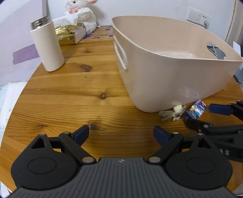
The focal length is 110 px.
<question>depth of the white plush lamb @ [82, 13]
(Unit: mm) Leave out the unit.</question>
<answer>352</answer>
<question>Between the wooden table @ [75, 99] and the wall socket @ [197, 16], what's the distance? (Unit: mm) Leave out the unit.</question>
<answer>745</answer>
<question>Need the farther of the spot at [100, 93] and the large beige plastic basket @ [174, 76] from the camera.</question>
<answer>spot at [100, 93]</answer>
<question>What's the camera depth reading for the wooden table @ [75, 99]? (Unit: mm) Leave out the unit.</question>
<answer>211</answer>
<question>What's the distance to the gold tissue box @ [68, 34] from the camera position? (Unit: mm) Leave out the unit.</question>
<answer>344</answer>
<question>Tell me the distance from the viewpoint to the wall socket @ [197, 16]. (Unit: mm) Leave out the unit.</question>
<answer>413</answer>
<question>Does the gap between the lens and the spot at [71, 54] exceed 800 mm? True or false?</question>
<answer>False</answer>
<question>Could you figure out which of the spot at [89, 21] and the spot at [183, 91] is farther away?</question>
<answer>spot at [89, 21]</answer>
